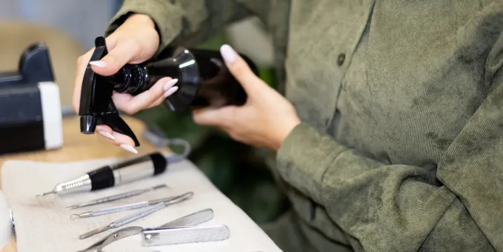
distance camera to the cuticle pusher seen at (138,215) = 0.683 metres.
